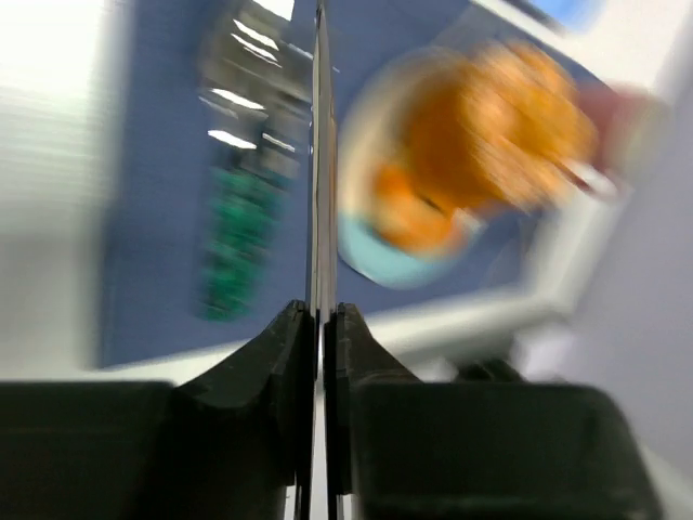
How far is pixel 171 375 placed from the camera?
32.9 centimetres

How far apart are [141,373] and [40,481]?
1.031 feet

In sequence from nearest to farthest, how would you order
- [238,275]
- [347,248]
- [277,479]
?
1. [277,479]
2. [238,275]
3. [347,248]

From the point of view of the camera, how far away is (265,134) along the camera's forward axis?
283 mm

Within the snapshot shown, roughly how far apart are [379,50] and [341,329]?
26.5 cm

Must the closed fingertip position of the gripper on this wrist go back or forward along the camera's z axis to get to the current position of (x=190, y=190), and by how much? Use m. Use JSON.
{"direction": "forward", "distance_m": 0.119}

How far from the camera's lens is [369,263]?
1.310 ft

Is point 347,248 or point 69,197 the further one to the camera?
point 347,248

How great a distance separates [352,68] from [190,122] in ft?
0.411

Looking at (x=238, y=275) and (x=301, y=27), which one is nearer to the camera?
(x=301, y=27)

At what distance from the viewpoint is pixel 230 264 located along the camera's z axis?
0.307m

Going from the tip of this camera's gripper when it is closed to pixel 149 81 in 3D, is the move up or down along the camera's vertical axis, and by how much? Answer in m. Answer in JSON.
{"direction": "up", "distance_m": 0.116}

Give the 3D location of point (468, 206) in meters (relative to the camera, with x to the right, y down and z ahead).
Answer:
(0.102, -0.045, 0.333)

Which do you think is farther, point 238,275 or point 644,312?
point 644,312

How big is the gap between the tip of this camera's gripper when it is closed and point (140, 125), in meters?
0.166

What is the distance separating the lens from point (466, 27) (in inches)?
13.77

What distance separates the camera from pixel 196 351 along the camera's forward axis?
33.2 centimetres

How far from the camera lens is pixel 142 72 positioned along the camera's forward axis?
0.225m

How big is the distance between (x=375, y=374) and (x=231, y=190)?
0.225 metres

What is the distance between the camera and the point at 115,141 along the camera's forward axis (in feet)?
0.761

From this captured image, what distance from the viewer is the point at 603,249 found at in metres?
0.773

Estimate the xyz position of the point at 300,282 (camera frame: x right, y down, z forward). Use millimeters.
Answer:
(-33, 16, 367)

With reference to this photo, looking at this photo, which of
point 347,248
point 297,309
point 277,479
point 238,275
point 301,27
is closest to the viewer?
point 277,479

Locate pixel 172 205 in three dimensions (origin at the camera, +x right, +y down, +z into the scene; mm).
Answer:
(-104, -37, 266)

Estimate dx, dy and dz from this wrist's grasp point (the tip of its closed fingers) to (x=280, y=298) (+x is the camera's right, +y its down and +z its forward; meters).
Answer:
(-0.043, 0.012, 0.212)

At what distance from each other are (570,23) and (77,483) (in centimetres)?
56.0

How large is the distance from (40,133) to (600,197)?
78.3cm
